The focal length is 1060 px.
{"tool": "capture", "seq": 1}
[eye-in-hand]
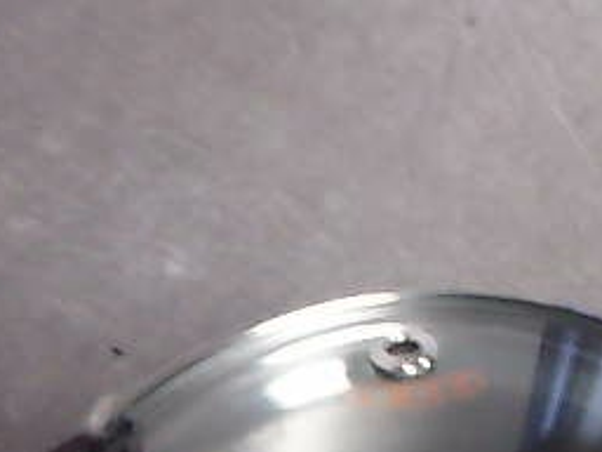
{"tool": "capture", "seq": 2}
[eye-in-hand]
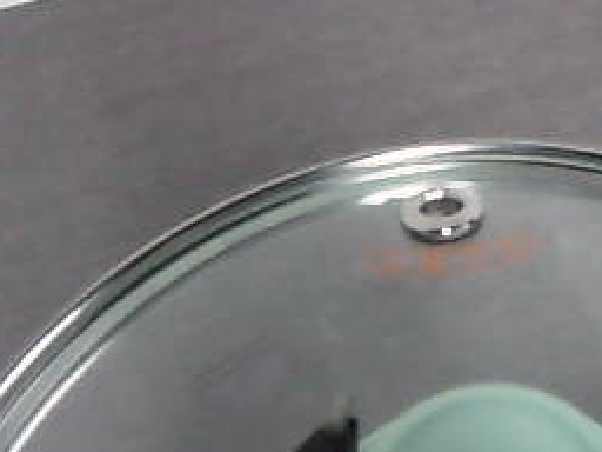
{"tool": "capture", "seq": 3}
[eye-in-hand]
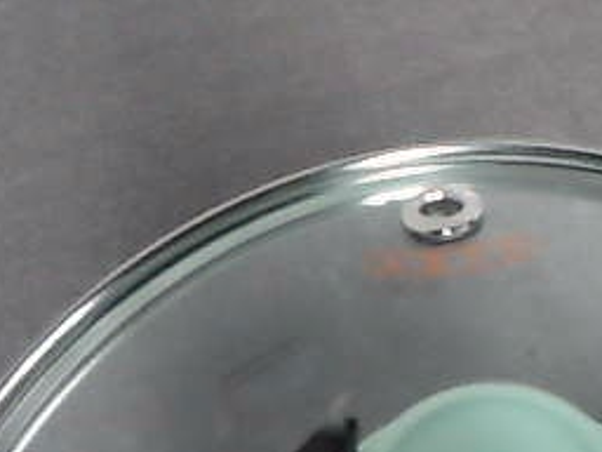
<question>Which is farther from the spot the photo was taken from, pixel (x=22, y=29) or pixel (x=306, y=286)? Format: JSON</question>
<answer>{"result": "pixel (x=22, y=29)"}</answer>
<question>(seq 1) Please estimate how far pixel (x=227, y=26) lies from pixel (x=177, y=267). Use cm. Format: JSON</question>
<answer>{"result_cm": 13.7}</answer>
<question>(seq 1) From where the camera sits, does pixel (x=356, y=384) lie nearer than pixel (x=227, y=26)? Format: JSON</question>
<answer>{"result": true}</answer>
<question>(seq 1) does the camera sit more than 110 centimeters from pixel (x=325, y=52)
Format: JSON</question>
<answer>{"result": false}</answer>
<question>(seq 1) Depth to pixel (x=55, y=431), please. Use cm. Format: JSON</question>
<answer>{"result_cm": 37.0}</answer>
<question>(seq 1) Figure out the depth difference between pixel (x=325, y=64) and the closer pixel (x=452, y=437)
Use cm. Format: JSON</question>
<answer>{"result_cm": 27.9}</answer>
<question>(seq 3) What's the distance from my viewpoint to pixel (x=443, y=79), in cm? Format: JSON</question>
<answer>{"result_cm": 49.4}</answer>
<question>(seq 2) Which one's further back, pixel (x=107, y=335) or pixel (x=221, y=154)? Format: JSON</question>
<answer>{"result": "pixel (x=221, y=154)"}</answer>
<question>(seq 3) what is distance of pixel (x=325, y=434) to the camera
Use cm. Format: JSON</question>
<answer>{"result_cm": 11.4}</answer>
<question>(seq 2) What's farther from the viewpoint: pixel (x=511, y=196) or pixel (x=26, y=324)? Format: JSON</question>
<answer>{"result": "pixel (x=26, y=324)"}</answer>
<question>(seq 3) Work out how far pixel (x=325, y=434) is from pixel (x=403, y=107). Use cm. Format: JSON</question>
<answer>{"result_cm": 38.3}</answer>
